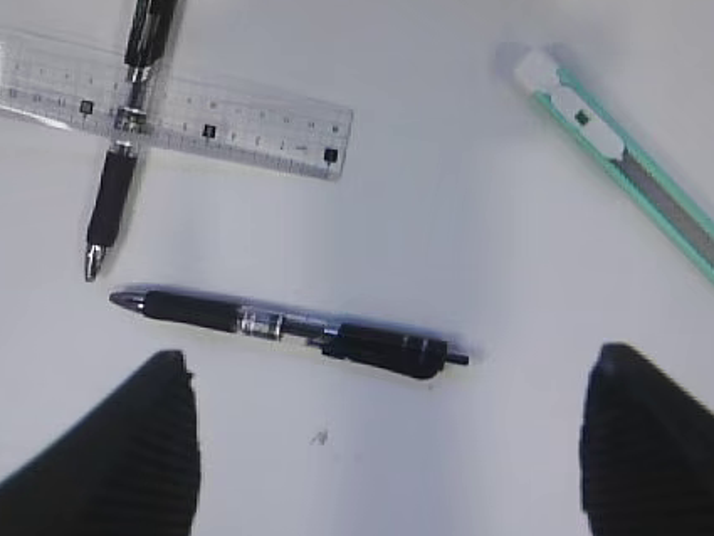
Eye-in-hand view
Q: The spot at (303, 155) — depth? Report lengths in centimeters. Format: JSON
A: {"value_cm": 33.2}
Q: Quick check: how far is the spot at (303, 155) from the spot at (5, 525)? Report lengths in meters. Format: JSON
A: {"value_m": 0.262}
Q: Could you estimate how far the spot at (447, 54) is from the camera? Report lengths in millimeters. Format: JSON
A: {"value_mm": 318}
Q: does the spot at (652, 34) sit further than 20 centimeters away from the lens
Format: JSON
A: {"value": true}
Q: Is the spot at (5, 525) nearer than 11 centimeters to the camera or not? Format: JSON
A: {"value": true}
